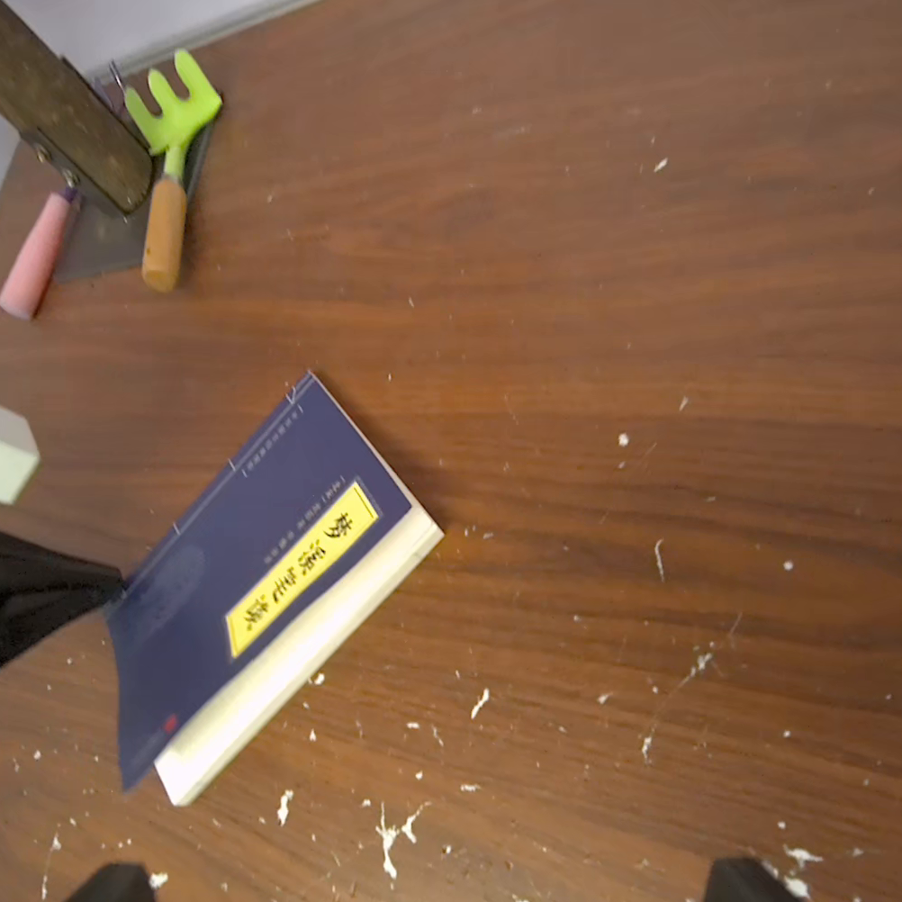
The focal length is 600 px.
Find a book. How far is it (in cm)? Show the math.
Position in the image: (267, 549)
Edges: (118, 729), (378, 452)
Apparent size = √((378 − 118)² + (729 − 452)²) = 380 px
Actual size ≈ 20.9 cm
Distance = focal length × actual size / apparent size = 600 × 20.9 / 380 = 33.0 cm
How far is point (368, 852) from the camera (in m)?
0.262
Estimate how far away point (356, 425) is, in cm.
33.1
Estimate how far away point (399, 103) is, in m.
0.395
